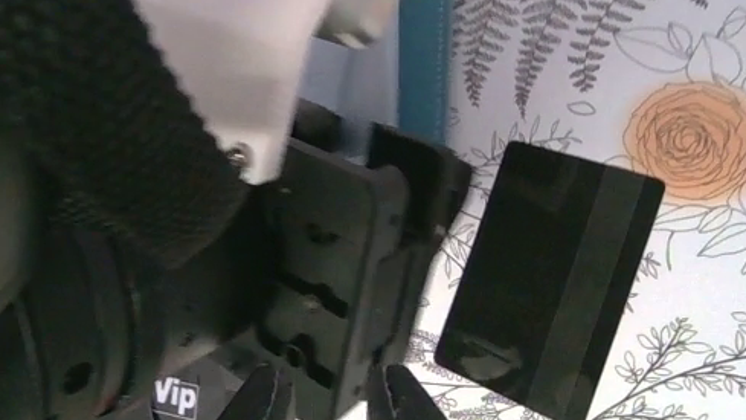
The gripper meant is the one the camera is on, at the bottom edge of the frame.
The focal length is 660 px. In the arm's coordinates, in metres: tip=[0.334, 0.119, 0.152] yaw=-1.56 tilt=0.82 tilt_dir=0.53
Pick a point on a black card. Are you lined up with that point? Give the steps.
Black card: at (568, 219)
Spot straight below the gripper: (550, 361)
Error right in the image ~ 0.010 m
Error up in the image ~ 0.047 m
Image right, in the arm's axes = (cos(yaw), sin(yaw)) = (cos(-1.56), sin(-1.56)) = (0.011, -1.000)
Image up, in the arm's axes = (-sin(yaw), cos(yaw)) = (1.000, 0.011)
Move = error right * image right + error up * image up = 0.010 * (0.011, -1.000) + 0.047 * (1.000, 0.011) = (0.047, -0.009) m
New position = tip + move = (0.334, 0.119) + (0.047, -0.009) = (0.381, 0.110) m
Distance to move = sqrt(0.047**2 + (-0.009)**2) = 0.048 m
Lined up (within 0.02 m)? 0.048 >= 0.02, so no
